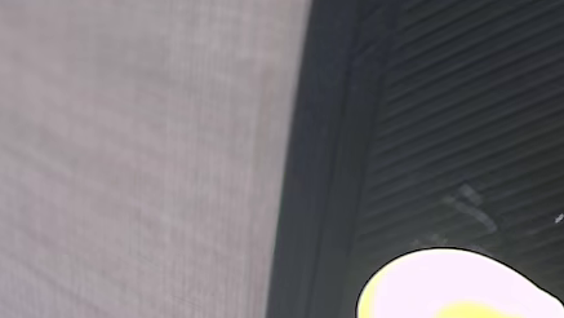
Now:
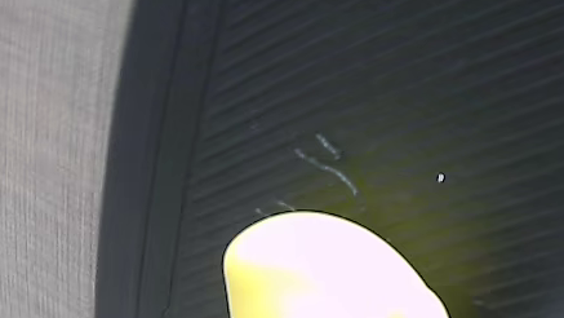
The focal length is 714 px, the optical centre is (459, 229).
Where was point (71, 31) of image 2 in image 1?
[228, 94]
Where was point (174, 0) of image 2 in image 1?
[331, 75]
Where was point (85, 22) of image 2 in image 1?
[243, 87]
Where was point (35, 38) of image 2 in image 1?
[190, 97]
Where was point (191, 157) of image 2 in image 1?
[353, 202]
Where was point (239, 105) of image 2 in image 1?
[394, 162]
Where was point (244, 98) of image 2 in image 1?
[399, 157]
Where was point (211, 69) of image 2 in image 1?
[368, 133]
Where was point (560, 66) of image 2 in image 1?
out of view
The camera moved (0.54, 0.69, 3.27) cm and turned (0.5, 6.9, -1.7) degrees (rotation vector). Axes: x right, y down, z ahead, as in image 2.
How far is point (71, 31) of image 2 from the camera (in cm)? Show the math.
Same point in image 1: (228, 94)
Lens distortion: too large to triangulate
Depth by eye: about 11.2 cm
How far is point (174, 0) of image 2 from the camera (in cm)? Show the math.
Same point in image 1: (331, 75)
Lens distortion: too large to triangulate
Depth by eye: about 10.3 cm
